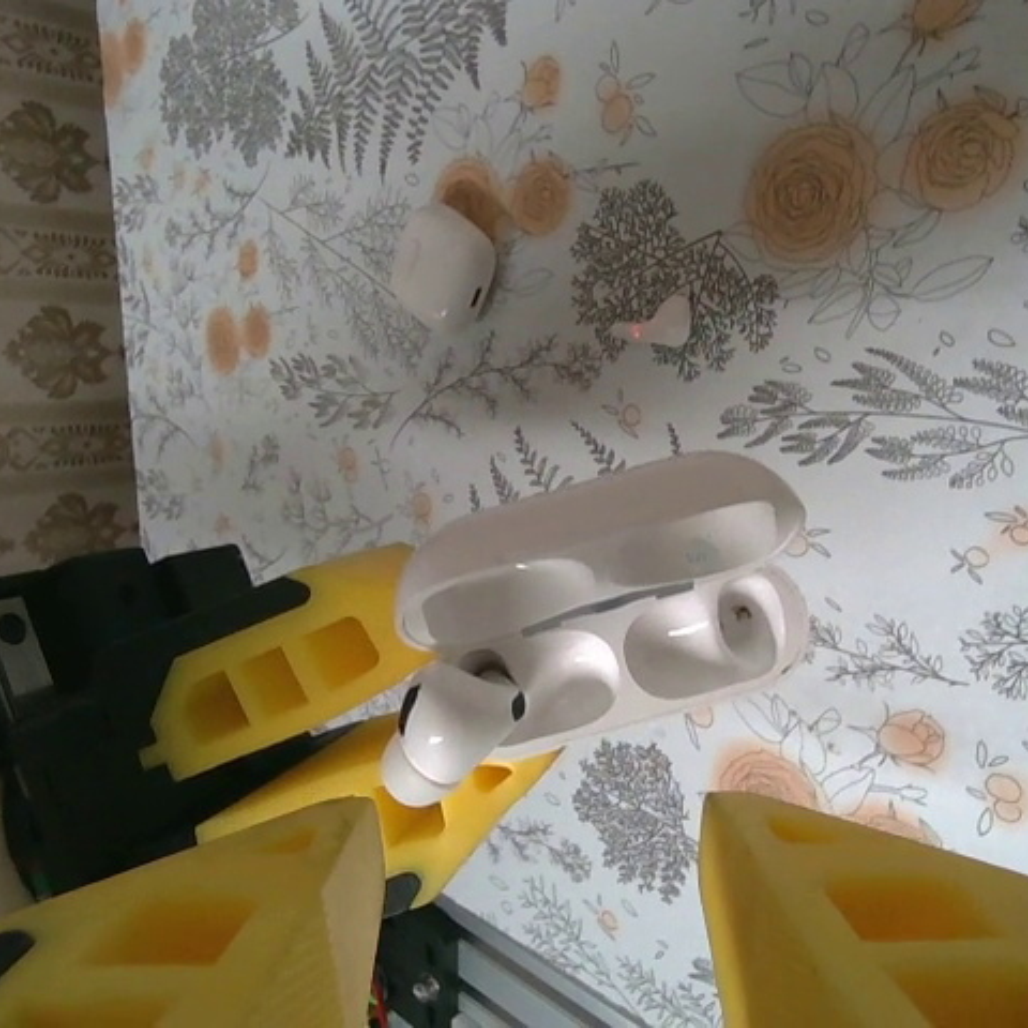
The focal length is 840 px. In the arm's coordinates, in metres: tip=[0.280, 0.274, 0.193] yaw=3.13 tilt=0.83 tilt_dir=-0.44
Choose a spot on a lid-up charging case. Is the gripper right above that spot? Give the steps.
Lid-up charging case: at (611, 568)
Spot straight below the gripper: (1009, 580)
Gap right in the picture ≈ -0.012 m
Gap up in the picture ≈ 0.025 m
Picture right, in the arm's axes = (cos(yaw), sin(yaw)) = (cos(3.13), sin(3.13)) = (-1.000, 0.012)
Picture up, in the arm's axes = (-sin(yaw), cos(yaw)) = (-0.012, -1.000)
Move = gap right · picture right + gap up · picture up = -0.012 · (-1.000, 0.012) + 0.025 · (-0.012, -1.000) = (0.012, -0.025) m
Goal = tip + move = (0.280, 0.274) + (0.012, -0.025) = (0.292, 0.249) m
Length of the move = √(0.012² + (-0.025)²) = 0.028 m
Lined up (within 0.02 m)? 0.028 ≥ 0.02, so no
